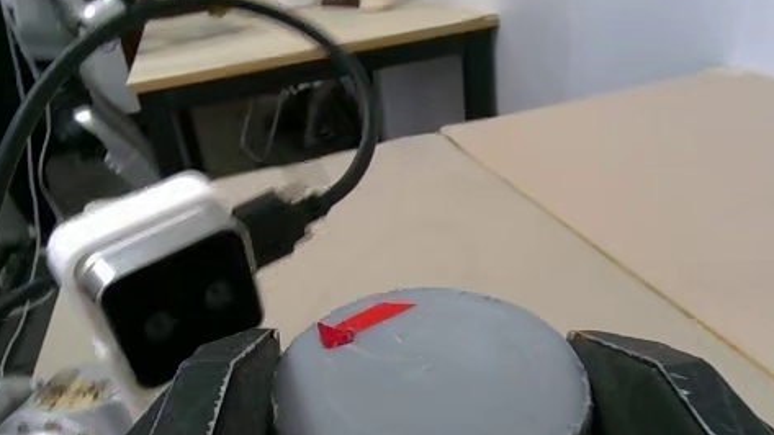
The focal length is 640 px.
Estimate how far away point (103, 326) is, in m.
0.158
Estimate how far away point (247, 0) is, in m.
0.217
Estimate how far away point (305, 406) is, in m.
0.091
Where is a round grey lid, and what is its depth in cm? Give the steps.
Position in the image: (436, 427)
Edges: (275, 418), (588, 418)
Apparent size = 588 - 275 = 313 px
Real size ≈ 4.2 cm
Depth = focal length × real size / apparent size = 640 × 4.2 / 313 = 8.6 cm
